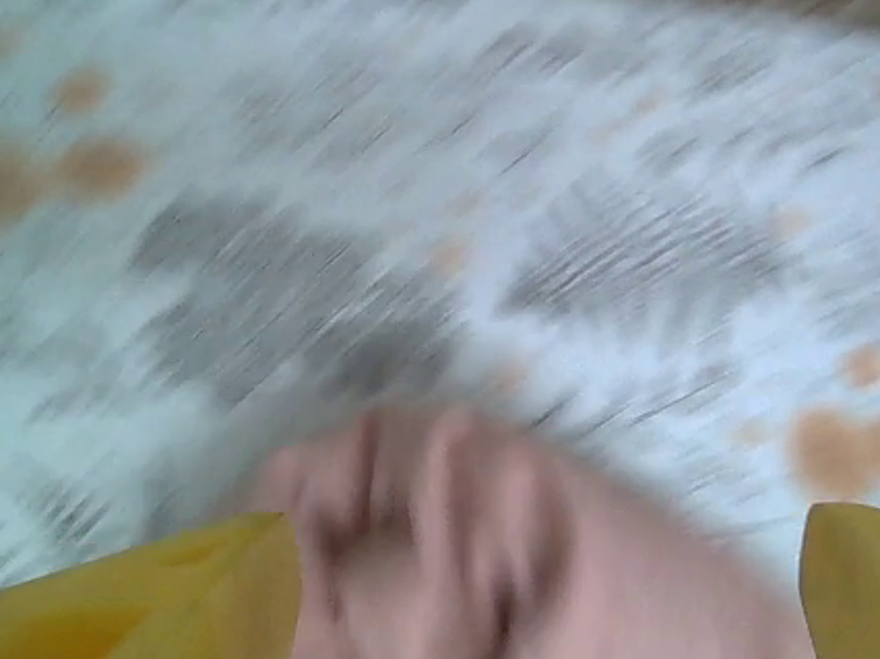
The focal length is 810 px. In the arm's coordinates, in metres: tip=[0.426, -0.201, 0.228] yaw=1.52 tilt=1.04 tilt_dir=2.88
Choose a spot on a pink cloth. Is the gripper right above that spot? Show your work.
Pink cloth: at (500, 598)
Going straight down, the gripper lands at: (373, 650)
Error right in the image ~ 0.030 m
Error up in the image ~ 0.013 m
Image right, in the arm's axes = (cos(yaw), sin(yaw)) = (cos(1.52), sin(1.52)) = (0.051, 0.999)
Image up, in the arm's axes = (-sin(yaw), cos(yaw)) = (-0.999, 0.051)
Move = error right * image right + error up * image up = 0.030 * (0.051, 0.999) + 0.013 * (-0.999, 0.051) = (-0.011, 0.031) m
Target = tip + move = (0.426, -0.201) + (-0.011, 0.031) = (0.415, -0.170) m
Length of the move = sqrt((-0.011)**2 + 0.031**2) = 0.033 m
Lined up (within 0.02 m)? 0.033 >= 0.02, so no
